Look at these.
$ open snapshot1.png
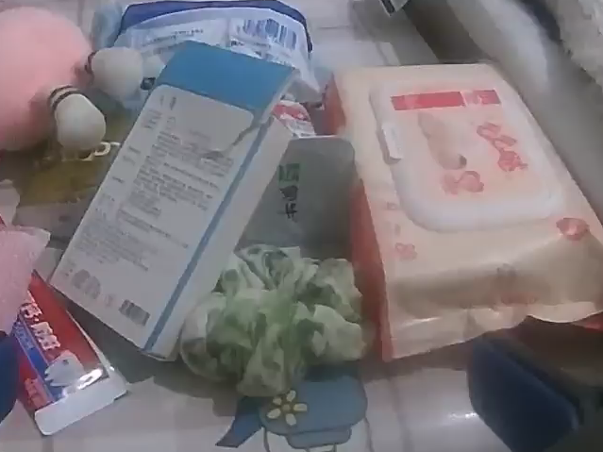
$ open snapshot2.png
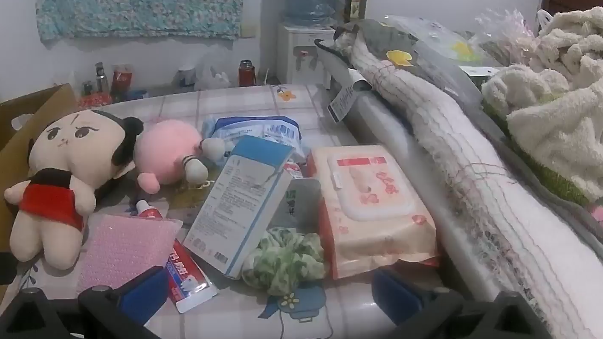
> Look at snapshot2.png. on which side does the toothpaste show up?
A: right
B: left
B
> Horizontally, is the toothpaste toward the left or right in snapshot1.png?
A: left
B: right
A
